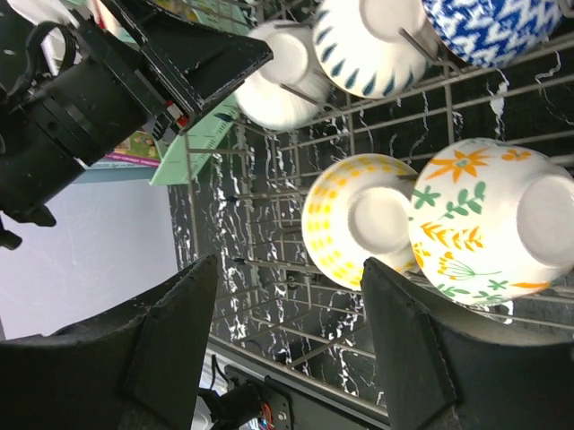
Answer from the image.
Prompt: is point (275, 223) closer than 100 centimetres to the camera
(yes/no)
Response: Yes.

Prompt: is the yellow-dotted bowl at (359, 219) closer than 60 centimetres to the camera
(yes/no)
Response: Yes.

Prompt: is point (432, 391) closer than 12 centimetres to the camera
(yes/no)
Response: Yes.

